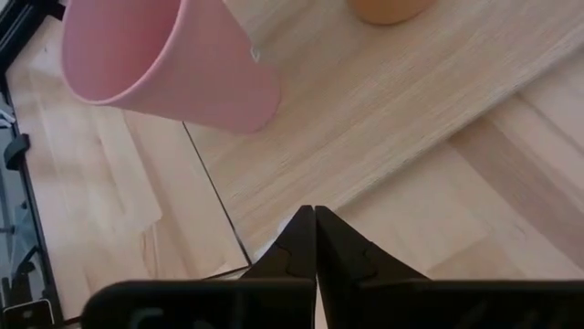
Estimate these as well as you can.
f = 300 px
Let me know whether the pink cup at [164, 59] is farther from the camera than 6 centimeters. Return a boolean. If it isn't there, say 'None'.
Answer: true
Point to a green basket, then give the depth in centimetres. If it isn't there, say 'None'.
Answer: None
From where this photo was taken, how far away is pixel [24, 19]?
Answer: 46.5 centimeters
